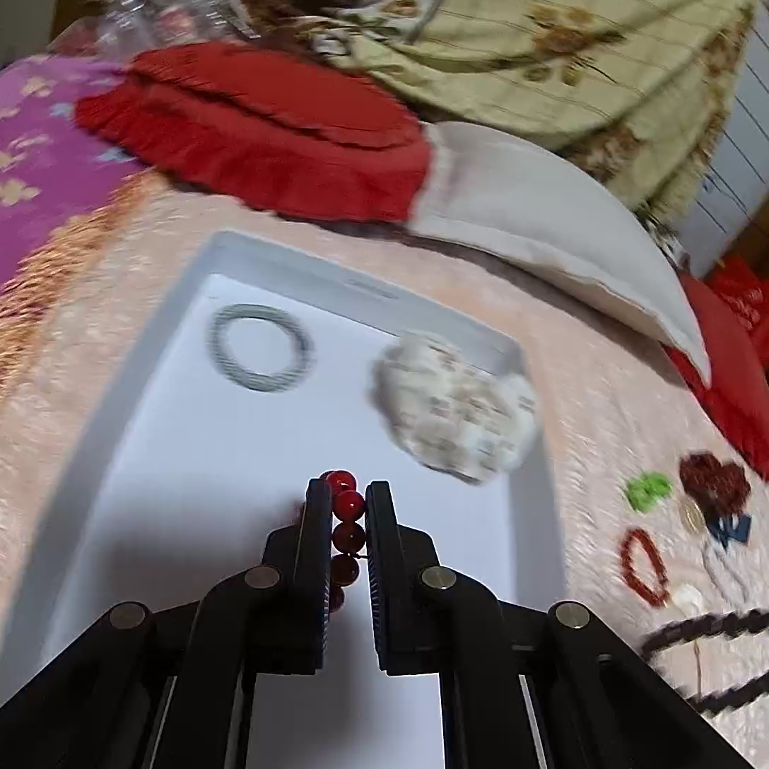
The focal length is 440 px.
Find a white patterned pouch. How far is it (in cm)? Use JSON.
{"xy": [457, 411], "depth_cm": 20.6}
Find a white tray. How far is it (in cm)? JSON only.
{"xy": [210, 263], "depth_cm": 24.0}
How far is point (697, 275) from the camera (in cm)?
106.2
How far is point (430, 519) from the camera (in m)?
0.20
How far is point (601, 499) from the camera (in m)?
0.27
